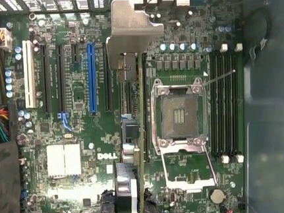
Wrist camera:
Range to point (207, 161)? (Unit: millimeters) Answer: 365 mm
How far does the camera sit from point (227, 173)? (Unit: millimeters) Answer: 370 mm
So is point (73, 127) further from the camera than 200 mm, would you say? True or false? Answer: true
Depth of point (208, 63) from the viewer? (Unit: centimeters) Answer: 36.6 cm
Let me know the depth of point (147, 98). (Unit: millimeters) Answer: 354 mm
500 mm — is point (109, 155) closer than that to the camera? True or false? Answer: true
